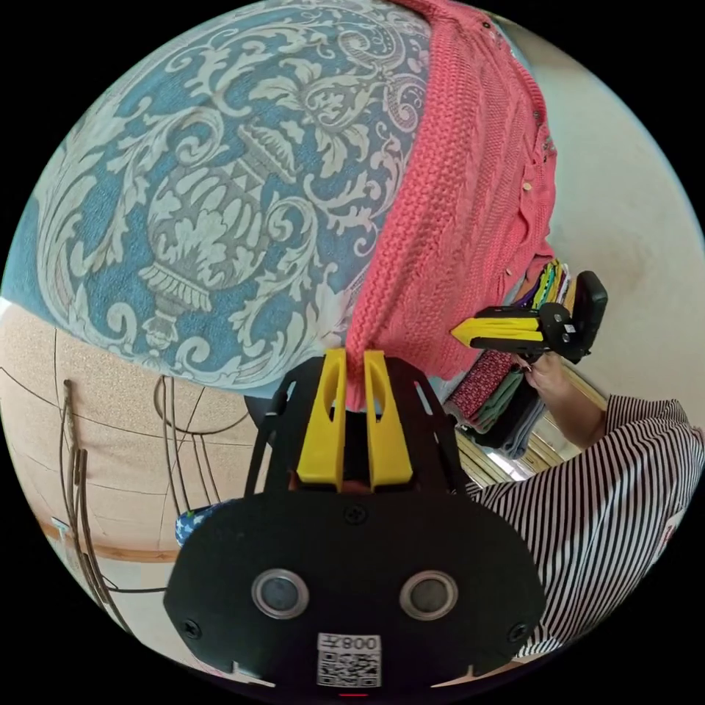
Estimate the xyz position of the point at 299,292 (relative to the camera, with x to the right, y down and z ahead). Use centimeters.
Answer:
(-3.9, -4.6, 13.6)

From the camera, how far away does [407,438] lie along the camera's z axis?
0.075 m

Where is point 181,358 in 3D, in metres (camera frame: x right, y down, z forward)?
(-0.111, -0.001, 0.103)

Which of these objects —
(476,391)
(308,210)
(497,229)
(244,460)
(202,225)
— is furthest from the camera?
(244,460)

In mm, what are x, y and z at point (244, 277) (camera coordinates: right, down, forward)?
(-66, -48, 106)

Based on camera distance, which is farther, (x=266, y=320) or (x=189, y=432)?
(x=189, y=432)

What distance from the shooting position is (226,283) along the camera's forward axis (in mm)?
100

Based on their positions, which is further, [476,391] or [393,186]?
[476,391]

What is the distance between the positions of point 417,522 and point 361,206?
0.176 metres

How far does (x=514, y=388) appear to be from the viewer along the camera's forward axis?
0.651 meters

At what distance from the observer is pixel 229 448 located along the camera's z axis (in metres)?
1.005

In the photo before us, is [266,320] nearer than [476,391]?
Yes

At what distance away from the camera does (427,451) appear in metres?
0.070

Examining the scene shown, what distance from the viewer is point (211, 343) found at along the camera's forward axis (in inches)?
4.38

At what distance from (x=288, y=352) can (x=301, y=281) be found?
0.055 meters

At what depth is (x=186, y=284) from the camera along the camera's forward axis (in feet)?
0.278

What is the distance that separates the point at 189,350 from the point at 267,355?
5.6cm

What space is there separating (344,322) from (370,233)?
0.076 m

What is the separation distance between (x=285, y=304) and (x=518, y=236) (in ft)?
1.595

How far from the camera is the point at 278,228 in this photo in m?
0.103

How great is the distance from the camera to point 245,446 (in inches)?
43.10

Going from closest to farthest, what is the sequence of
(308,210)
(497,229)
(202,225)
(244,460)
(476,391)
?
(202,225) < (308,210) < (497,229) < (476,391) < (244,460)

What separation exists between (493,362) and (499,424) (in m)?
0.247
